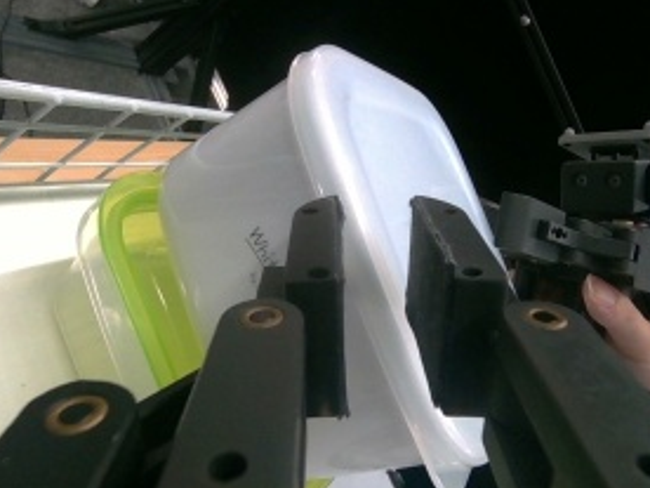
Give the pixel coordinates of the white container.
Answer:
[361, 149]

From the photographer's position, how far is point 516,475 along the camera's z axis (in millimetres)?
69

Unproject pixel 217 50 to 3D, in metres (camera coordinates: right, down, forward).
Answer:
(-0.294, -0.533, 1.430)

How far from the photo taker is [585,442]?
5.0cm

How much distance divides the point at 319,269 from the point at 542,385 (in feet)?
0.13

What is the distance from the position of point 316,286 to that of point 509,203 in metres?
0.16

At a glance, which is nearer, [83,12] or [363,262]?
[363,262]

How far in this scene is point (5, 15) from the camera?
124.7 cm

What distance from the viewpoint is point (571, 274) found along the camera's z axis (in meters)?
0.28

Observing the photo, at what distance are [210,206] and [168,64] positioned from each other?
4.950ft

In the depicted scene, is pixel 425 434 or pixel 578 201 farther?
pixel 578 201

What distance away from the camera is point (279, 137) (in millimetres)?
137

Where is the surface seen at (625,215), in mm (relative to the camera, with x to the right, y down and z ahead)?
(169, -16, 281)

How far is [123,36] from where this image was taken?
1.53 m

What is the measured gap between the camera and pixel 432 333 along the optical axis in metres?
0.09

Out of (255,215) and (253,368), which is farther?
(255,215)

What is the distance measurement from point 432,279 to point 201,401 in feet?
0.15

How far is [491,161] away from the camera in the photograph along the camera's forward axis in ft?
3.50
